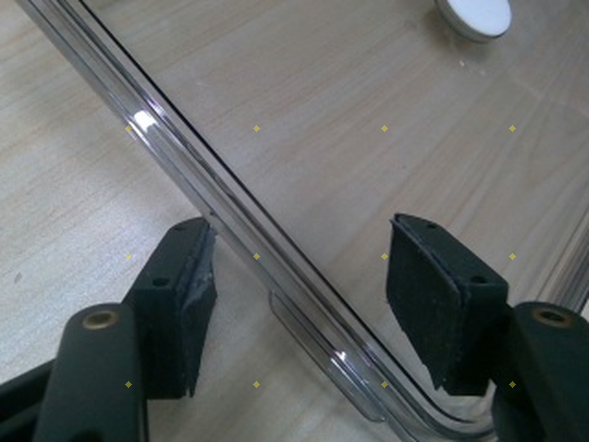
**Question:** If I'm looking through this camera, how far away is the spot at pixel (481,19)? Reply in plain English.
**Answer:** It's 182 mm away.

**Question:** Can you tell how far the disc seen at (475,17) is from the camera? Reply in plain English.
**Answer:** Close to 181 mm.

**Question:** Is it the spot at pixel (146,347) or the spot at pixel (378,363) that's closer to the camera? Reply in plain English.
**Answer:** Looks like the spot at pixel (146,347).

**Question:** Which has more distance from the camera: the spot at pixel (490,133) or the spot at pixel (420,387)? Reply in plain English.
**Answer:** The spot at pixel (490,133) is further away.

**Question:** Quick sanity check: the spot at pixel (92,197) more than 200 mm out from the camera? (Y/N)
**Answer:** N.

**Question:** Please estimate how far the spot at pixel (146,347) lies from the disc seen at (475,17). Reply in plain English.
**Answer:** It comes to 191 mm.

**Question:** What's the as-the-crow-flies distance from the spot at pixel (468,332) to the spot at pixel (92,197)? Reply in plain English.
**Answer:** Around 98 mm, point to point.

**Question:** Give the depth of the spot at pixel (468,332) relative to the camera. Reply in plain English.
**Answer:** 70 mm.

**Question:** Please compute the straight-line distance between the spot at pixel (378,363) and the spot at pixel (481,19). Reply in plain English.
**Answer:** I get 157 mm.

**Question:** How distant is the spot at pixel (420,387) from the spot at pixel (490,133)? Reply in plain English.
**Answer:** 108 mm or so.

